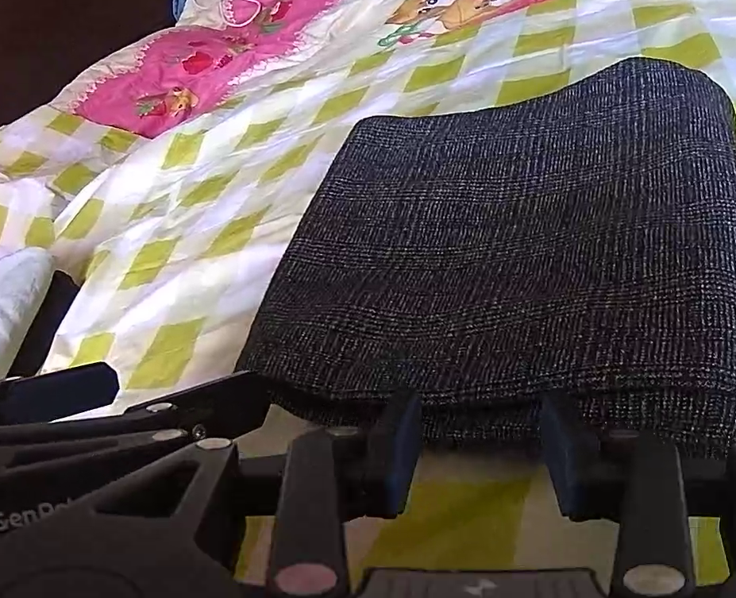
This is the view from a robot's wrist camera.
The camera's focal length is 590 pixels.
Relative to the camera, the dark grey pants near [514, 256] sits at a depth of 23.9 cm.
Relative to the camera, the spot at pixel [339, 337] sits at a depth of 24.1 cm.
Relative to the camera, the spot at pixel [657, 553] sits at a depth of 5.9 cm.
